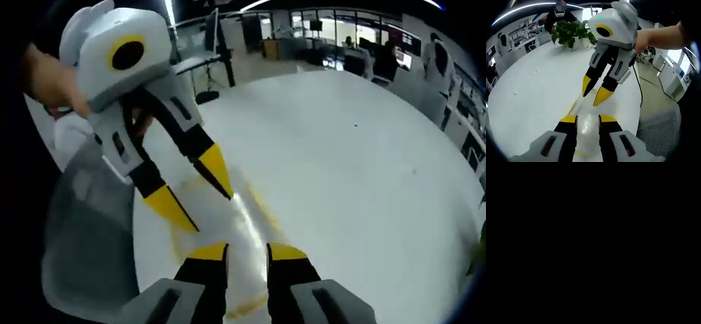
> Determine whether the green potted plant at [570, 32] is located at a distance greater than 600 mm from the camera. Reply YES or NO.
NO.
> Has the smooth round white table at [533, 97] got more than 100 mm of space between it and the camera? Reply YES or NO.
YES.
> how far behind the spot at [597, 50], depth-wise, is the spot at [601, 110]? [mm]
About 89 mm further away.
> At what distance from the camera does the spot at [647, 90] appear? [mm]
I'd say 1412 mm.
